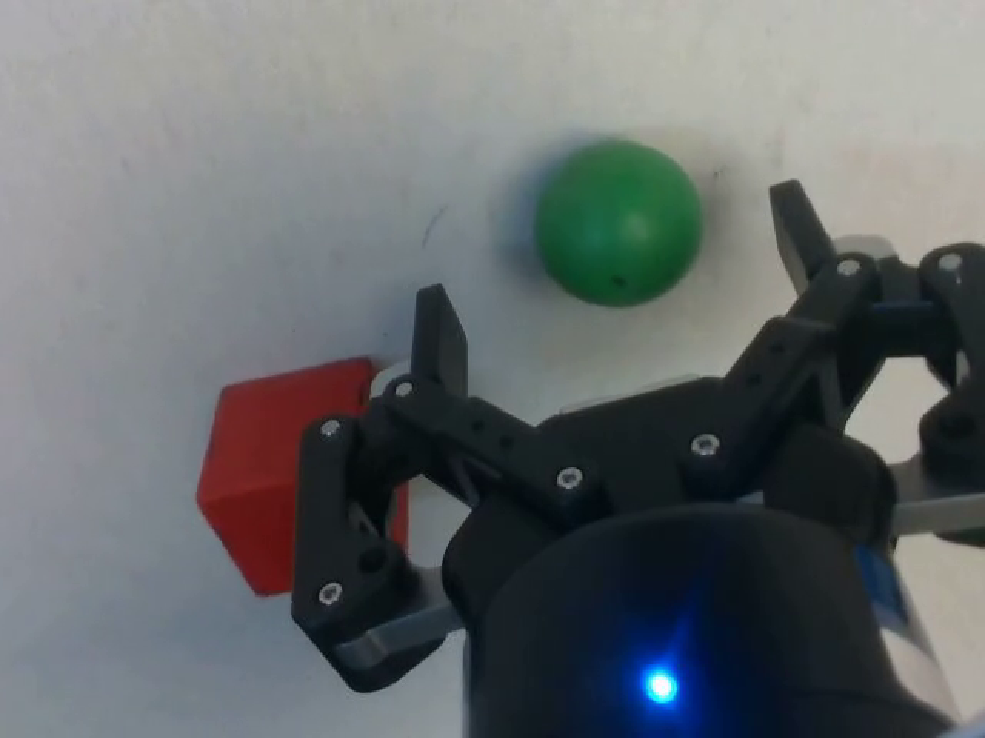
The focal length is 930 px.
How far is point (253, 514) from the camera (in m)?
0.270
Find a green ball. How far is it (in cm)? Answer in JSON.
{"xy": [617, 229], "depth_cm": 23.0}
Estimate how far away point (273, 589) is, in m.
0.293
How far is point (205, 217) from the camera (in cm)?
26.4
